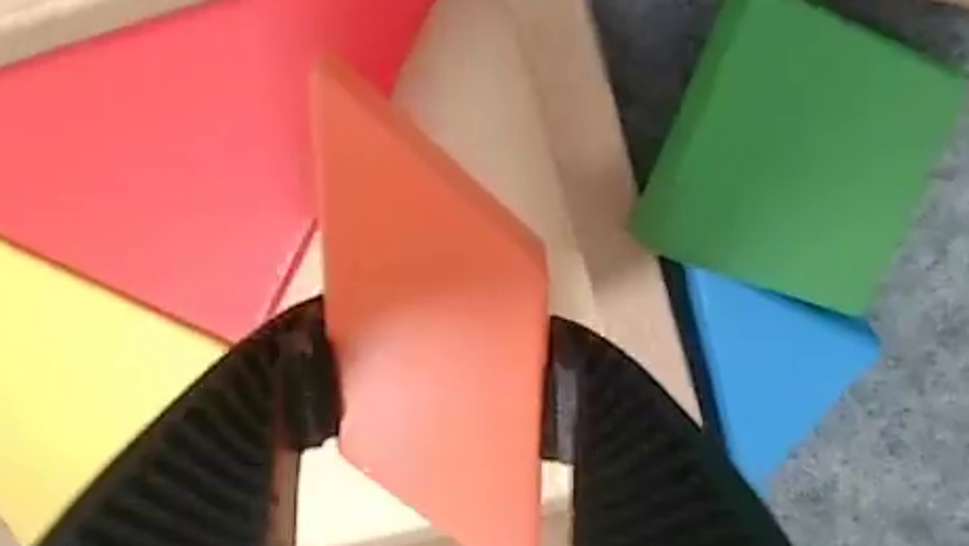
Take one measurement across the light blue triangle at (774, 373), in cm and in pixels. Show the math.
Physical size ≈ 2.7 cm
Edges: (690, 303), (821, 413)
Apparent size = √((821 − 690)² + (413 − 303)²) = 171 px
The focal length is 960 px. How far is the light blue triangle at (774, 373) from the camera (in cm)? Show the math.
Distance = focal length × physical size / apparent size = 960 × 2.7 / 171 = 15.2 cm
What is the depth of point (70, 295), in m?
0.148
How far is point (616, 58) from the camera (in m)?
0.136
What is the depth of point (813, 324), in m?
0.141
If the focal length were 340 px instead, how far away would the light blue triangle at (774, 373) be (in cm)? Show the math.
Distance = focal length × physical size / apparent size = 340 × 2.7 / 171 = 5.4 cm
